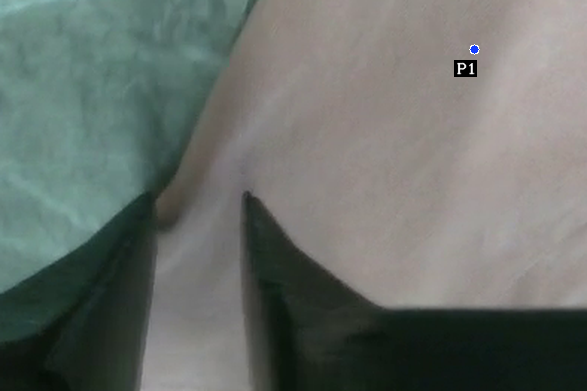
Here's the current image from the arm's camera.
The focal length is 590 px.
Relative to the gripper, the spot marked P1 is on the right.
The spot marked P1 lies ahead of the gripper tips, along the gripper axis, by 2.4 centimeters.
